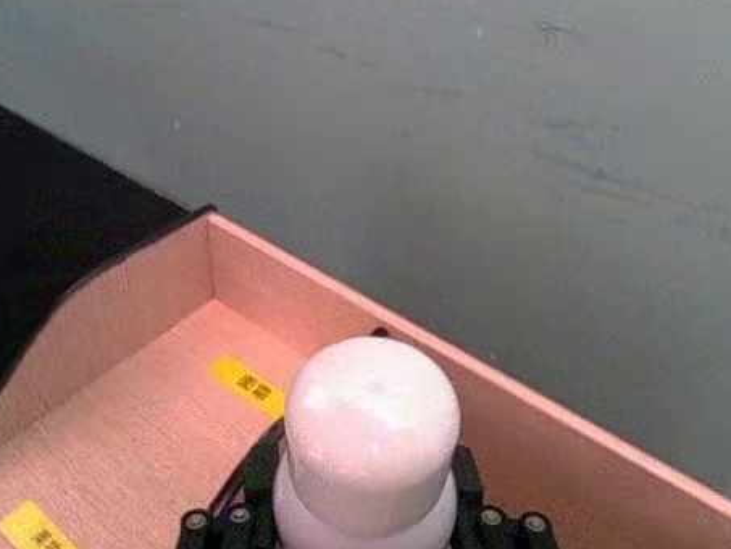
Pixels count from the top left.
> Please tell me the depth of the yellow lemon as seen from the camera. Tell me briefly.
I can't see the yellow lemon here.
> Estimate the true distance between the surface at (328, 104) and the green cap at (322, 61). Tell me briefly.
I can't tell, because I don't see any green cap.
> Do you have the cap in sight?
yep
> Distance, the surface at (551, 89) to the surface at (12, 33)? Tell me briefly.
Approximately 51.8 cm.
